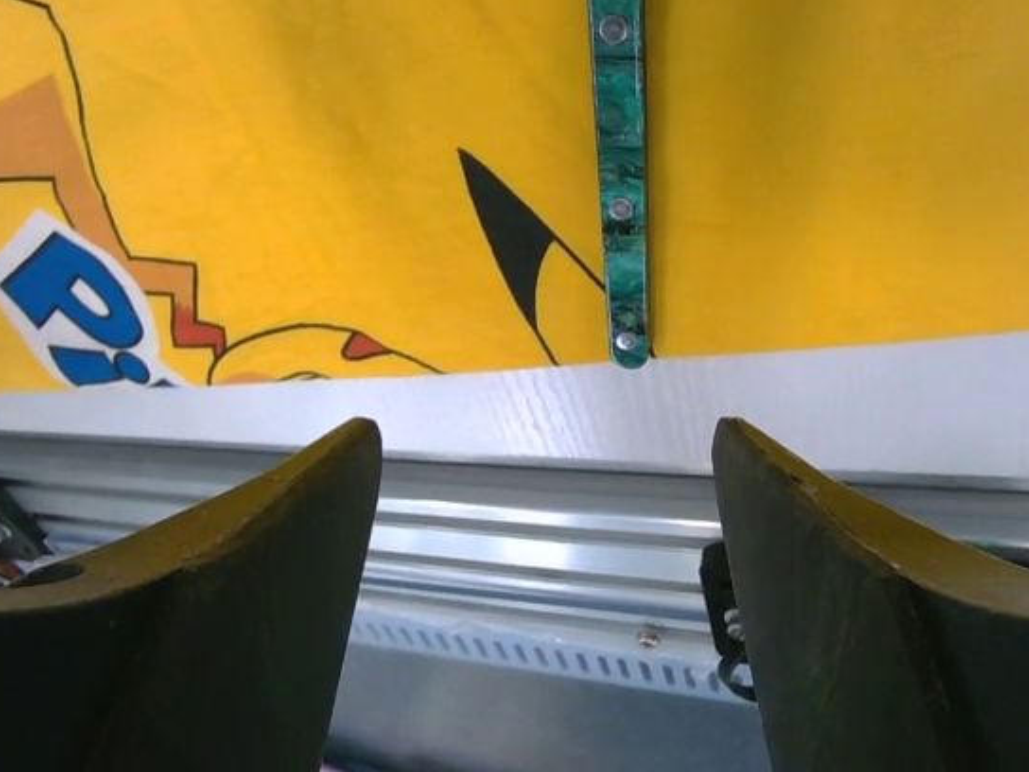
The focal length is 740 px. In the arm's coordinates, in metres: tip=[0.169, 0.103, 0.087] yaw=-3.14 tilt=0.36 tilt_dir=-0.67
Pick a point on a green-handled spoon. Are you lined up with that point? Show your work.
Green-handled spoon: at (615, 148)
Where the gripper would land: (622, 245)
Gap right in the picture ~ -0.003 m
Gap up in the picture ~ 0.029 m
Picture right, in the arm's axes = (cos(yaw), sin(yaw)) = (cos(-3.14), sin(-3.14)) = (-1.000, -0.002)
Picture up, in the arm's axes = (-sin(yaw), cos(yaw)) = (0.002, -1.000)
Move = gap right * picture right + gap up * picture up = -0.003 * (-1.000, -0.002) + 0.029 * (0.002, -1.000) = (0.003, -0.029) m
Goal = tip + move = (0.169, 0.103) + (0.003, -0.029) = (0.172, 0.074) m
Distance to move = sqrt(0.003**2 + (-0.029)**2) = 0.029 m
Lined up (within 0.02 m)? 0.029 >= 0.02, so no
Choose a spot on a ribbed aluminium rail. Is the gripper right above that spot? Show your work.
Ribbed aluminium rail: at (526, 498)
Where the gripper would land: (622, 245)
Gap right in the picture ~ -0.034 m
Gap up in the picture ~ -0.134 m
Picture right, in the arm's axes = (cos(yaw), sin(yaw)) = (cos(-3.14), sin(-3.14)) = (-1.000, -0.002)
Picture up, in the arm's axes = (-sin(yaw), cos(yaw)) = (0.002, -1.000)
Move = gap right * picture right + gap up * picture up = -0.034 * (-1.000, -0.002) + (-0.134) * (0.002, -1.000) = (0.034, 0.134) m
Goal = tip + move = (0.169, 0.103) + (0.034, 0.134) = (0.203, 0.237) m
Distance to move = sqrt(0.034**2 + 0.134**2) = 0.138 m
Lined up (within 0.02 m)? 0.138 >= 0.02, so no
